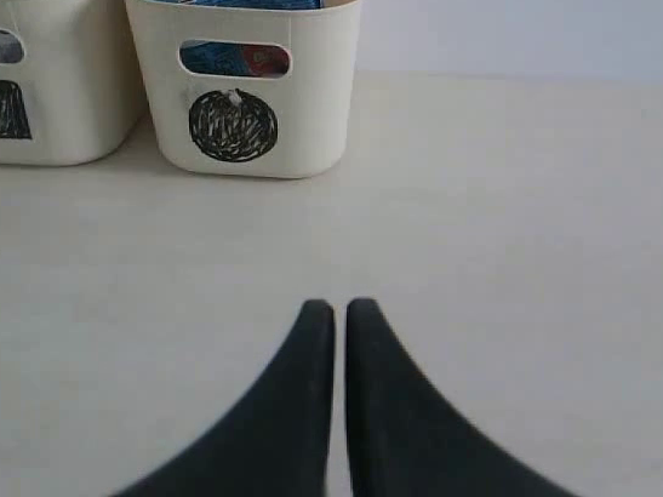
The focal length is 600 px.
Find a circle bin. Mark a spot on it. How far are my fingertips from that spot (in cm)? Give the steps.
Where the fingertips would meet: at (345, 339), depth ≈ 12.0 cm
Circle bin: at (295, 114), depth ≈ 44.0 cm
Ahead = object depth - fingertip depth = 44.0 - 12.0 = 32.0 cm
Right of the fingertips ≈ -3.9 cm
Down from the fingertips ≈ -8.1 cm
Distance = sqrt(ahead^2 + right^2 + down^2) = sqrt(32.0^2 + (-3.9)^2 + (-8.1)^2) = 33.2 cm
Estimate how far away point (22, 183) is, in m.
0.464
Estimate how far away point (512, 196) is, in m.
0.475
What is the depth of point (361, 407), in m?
0.081
